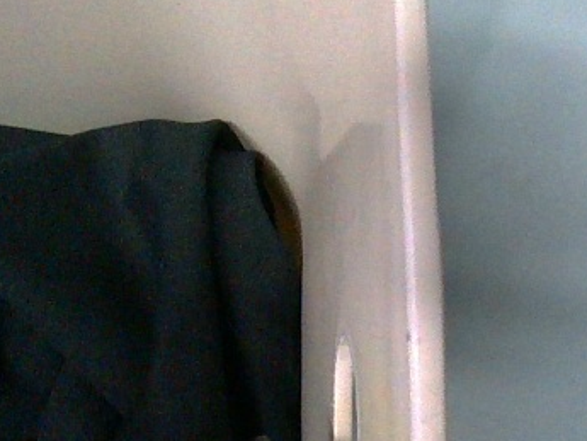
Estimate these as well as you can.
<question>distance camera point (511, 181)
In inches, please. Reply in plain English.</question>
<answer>Point (511, 181) sits 9.9 inches from the camera.</answer>
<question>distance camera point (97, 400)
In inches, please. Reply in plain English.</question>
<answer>Point (97, 400) sits 7.4 inches from the camera.</answer>
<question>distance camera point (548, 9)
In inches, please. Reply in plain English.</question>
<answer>Point (548, 9) sits 10.4 inches from the camera.</answer>
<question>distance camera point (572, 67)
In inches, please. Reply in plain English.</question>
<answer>Point (572, 67) sits 10.2 inches from the camera.</answer>
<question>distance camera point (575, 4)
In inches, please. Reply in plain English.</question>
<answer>Point (575, 4) sits 10.4 inches from the camera.</answer>
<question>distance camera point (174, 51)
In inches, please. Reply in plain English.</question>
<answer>Point (174, 51) sits 8.3 inches from the camera.</answer>
